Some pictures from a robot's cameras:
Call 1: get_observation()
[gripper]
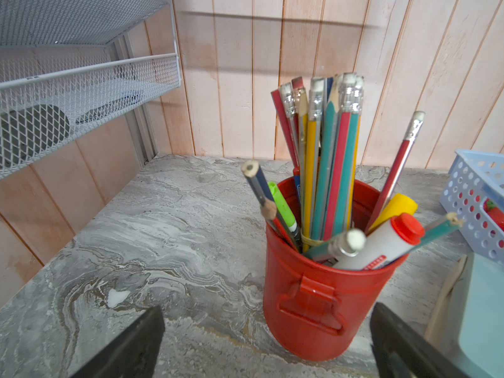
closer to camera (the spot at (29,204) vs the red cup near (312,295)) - The red cup near (312,295)
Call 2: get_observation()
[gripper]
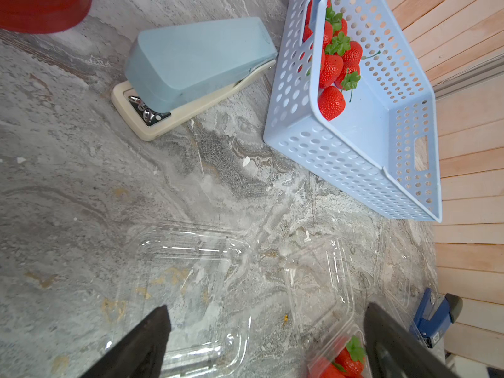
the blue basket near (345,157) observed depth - 219 mm
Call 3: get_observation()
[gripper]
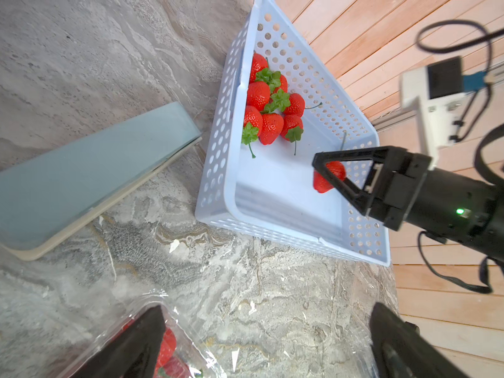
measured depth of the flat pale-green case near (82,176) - 125 mm
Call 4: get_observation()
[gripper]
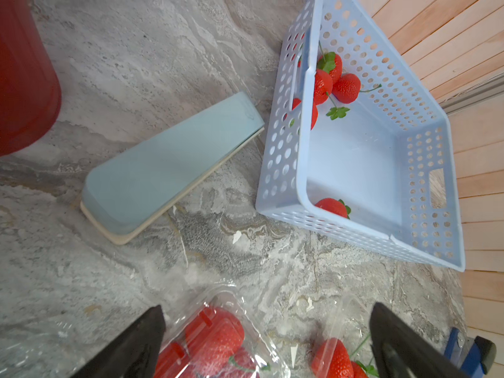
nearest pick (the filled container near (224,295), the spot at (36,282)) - The spot at (36,282)
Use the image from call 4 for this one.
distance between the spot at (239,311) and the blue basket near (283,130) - 165 mm
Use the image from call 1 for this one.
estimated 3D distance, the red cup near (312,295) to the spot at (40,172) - 354 mm
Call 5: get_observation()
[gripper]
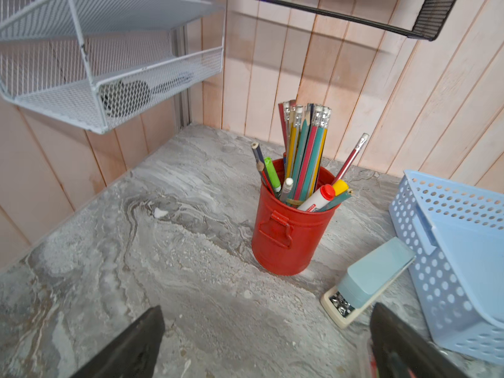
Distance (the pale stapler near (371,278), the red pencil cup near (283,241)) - 101 mm
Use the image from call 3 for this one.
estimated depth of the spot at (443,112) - 176 mm
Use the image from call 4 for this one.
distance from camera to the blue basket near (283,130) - 206 mm
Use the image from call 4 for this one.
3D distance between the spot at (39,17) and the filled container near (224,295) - 238 mm
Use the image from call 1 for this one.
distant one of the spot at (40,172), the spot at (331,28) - The spot at (331,28)
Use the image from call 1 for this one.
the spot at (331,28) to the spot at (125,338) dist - 443 mm
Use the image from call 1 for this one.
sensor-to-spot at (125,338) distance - 75 mm
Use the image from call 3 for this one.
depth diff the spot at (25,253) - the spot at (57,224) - 24 mm
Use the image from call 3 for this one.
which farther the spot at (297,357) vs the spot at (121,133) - The spot at (297,357)
